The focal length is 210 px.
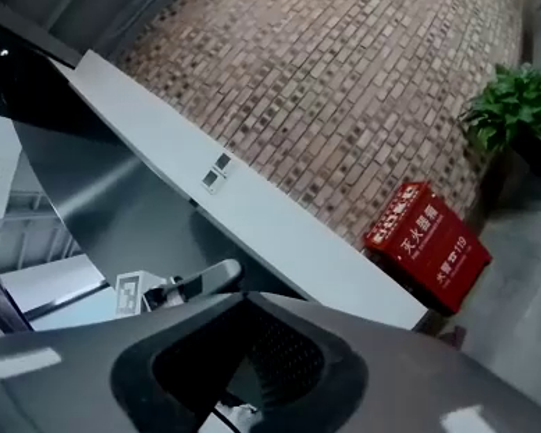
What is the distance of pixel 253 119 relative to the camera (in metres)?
1.053

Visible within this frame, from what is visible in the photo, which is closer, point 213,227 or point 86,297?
point 213,227

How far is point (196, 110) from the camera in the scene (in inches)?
42.20

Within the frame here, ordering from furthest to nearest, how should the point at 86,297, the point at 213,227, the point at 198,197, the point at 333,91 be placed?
1. the point at 86,297
2. the point at 333,91
3. the point at 198,197
4. the point at 213,227

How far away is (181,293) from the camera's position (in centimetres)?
24.7

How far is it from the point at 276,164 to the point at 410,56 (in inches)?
42.61

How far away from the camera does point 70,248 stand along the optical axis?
2812 millimetres

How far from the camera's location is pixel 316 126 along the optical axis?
1.032 metres

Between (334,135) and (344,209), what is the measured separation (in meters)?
0.385

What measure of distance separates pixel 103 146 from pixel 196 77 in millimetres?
792

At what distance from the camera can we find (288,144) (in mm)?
1053

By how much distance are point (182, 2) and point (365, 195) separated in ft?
6.054

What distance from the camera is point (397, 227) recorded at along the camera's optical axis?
2.785 ft

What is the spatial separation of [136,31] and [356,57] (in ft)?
5.274

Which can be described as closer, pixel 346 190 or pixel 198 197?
pixel 198 197

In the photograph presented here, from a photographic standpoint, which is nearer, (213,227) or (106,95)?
(213,227)

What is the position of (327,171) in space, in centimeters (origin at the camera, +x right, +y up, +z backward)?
(29.5, 22.4, -105.0)

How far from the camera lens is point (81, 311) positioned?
2710 millimetres

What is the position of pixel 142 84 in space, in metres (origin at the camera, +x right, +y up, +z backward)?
(-0.850, 0.876, -1.083)

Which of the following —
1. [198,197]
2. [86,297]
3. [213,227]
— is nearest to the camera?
[213,227]

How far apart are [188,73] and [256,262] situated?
121.1 centimetres

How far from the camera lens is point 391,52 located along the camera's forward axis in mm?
950

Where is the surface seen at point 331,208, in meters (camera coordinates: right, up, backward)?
(0.314, 0.040, -1.066)
